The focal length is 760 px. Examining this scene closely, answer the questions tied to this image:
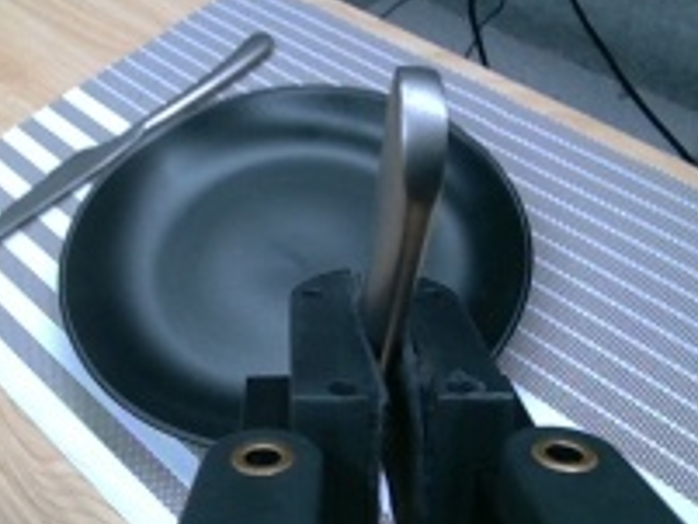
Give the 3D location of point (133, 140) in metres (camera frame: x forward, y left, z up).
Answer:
(0.420, 0.121, 0.068)

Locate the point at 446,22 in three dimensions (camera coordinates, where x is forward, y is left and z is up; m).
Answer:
(1.572, -0.196, 0.490)

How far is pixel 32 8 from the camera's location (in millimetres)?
516

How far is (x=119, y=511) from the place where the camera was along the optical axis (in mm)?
294

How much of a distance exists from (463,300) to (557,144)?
0.407 feet

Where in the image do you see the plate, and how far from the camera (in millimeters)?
[230, 258], 362 millimeters

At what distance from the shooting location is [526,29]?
1549 millimetres

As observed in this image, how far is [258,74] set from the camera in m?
0.459

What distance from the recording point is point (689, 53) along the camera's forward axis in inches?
58.35

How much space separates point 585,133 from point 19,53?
1.169 ft

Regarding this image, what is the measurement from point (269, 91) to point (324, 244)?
0.094 metres

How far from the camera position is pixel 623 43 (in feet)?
4.955

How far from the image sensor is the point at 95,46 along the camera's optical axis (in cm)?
48.5

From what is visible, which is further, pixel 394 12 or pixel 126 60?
pixel 394 12

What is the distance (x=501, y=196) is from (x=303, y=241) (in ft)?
0.312

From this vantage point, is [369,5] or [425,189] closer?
[425,189]

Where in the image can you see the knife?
[126, 140]

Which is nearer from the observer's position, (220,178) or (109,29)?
(220,178)

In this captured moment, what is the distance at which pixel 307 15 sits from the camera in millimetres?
495
